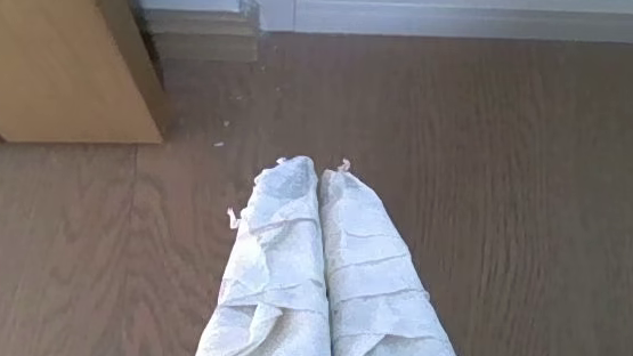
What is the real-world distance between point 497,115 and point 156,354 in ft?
1.29

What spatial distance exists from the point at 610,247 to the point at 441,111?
0.652 feet

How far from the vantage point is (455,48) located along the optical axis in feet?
2.47

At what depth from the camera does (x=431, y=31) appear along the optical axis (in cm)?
74.6

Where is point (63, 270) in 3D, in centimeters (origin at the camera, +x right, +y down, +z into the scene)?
(-23.2, 8.5, 65.8)

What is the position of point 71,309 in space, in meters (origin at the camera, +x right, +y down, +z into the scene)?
(-0.223, 0.120, 0.650)

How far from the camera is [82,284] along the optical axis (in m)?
0.66

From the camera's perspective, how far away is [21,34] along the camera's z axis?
0.46 meters

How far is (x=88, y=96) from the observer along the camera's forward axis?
1.845 feet

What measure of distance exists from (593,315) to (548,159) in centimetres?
15.0

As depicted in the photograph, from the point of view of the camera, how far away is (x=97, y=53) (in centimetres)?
49.0

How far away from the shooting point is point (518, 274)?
699 mm

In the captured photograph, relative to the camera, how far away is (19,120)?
2.003 feet

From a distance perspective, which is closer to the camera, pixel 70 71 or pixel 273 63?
pixel 70 71

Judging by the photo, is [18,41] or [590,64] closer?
[18,41]

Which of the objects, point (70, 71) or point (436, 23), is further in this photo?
point (436, 23)

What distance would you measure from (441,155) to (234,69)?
21.7cm

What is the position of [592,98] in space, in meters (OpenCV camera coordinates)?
(0.262, -0.075, 0.748)

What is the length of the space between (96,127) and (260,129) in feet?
0.53

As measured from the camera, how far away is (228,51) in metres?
0.72

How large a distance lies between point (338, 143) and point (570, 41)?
25.0 centimetres
